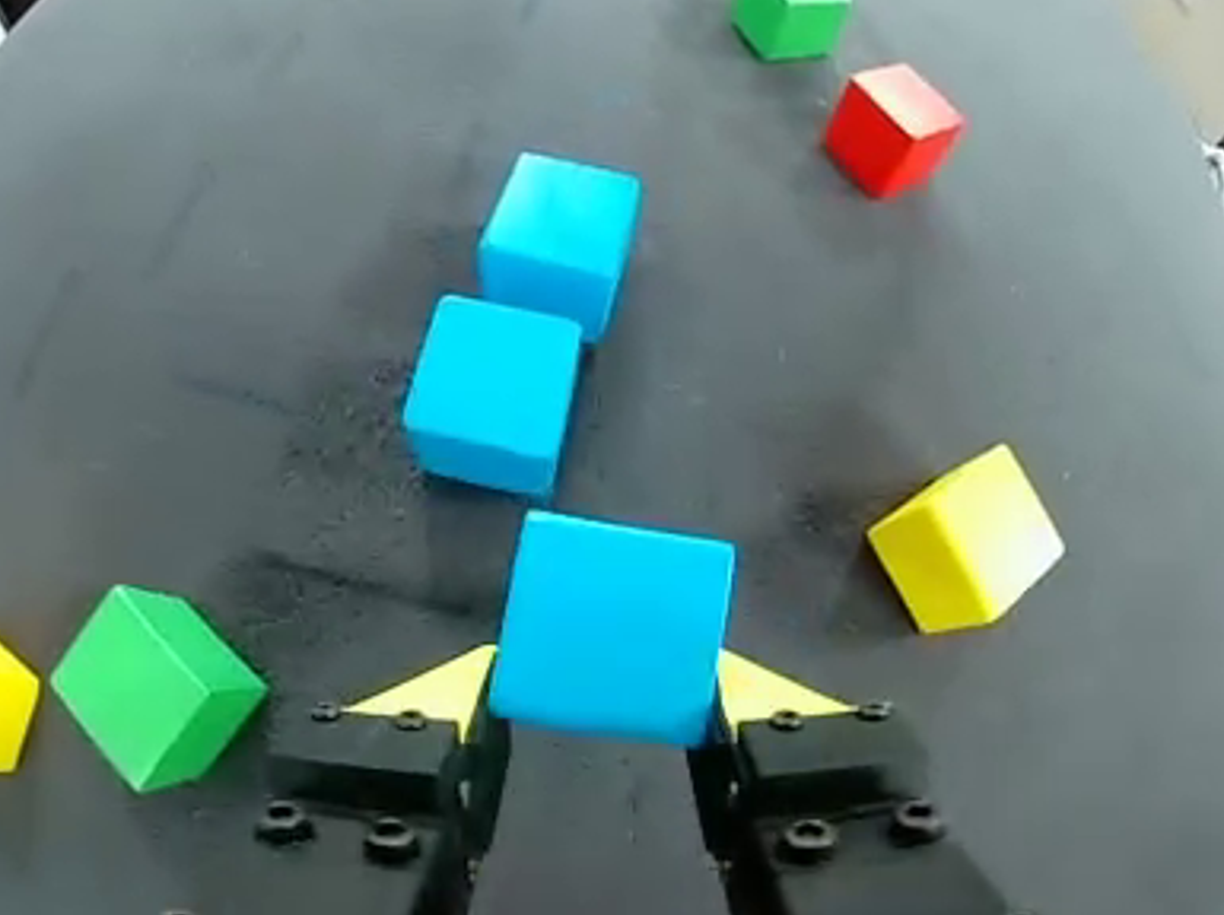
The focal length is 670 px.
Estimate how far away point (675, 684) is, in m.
0.09
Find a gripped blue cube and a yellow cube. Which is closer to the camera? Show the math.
Gripped blue cube: pixel (618, 608), depth: about 9.1 cm
Yellow cube: pixel (971, 538), depth: about 12.5 cm
Comparison: 9.1 < 12.5
Answer: gripped blue cube
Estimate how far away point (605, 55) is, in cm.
21.5
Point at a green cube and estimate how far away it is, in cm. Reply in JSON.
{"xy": [160, 691], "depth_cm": 9.9}
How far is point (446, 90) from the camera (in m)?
0.20
